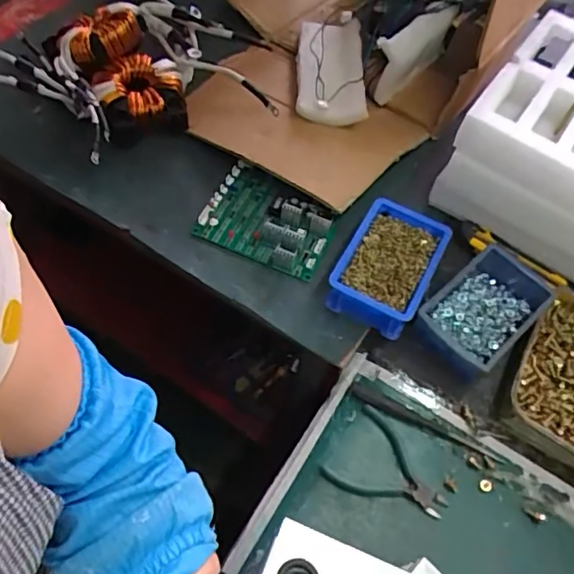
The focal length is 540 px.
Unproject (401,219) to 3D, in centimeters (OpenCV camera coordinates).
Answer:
(13.7, -8.0, 64.6)

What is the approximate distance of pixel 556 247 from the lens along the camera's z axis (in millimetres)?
637

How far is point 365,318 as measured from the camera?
60.7 cm

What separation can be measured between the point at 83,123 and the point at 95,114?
44 millimetres

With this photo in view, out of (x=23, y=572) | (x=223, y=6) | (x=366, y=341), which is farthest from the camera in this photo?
(x=223, y=6)

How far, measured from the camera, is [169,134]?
0.73 metres

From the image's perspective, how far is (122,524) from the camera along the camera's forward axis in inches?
13.99

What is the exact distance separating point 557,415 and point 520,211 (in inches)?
9.17

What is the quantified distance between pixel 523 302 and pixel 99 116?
556 mm

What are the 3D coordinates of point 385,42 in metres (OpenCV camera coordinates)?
(0.135, -0.333, 0.735)

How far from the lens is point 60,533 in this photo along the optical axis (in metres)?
0.36

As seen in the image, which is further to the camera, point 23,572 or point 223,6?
point 223,6

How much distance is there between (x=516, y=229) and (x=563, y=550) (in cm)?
35.0

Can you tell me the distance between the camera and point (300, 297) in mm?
631

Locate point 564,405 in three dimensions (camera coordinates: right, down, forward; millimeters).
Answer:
(283, 120, 549)

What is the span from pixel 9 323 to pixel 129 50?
23.55 inches

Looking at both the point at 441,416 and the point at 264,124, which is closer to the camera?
the point at 441,416

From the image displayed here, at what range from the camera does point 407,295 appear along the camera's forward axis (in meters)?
0.60

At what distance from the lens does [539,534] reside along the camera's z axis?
518mm

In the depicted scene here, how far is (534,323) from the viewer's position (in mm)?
588

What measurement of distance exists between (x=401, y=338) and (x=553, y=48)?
0.44 m

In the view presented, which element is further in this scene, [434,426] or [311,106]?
[311,106]

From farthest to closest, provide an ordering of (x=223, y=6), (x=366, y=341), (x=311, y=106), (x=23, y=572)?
(x=223, y=6) → (x=311, y=106) → (x=366, y=341) → (x=23, y=572)
